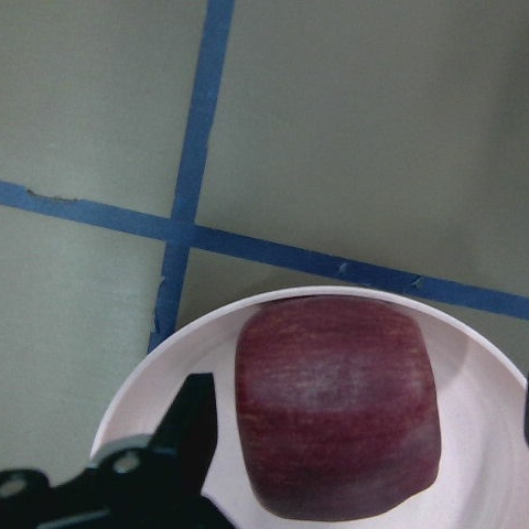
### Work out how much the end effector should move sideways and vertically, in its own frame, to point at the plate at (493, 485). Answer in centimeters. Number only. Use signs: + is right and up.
6.1, -7.7

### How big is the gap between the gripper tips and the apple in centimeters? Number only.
1.6

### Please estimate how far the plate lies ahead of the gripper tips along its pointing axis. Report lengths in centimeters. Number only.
6.3

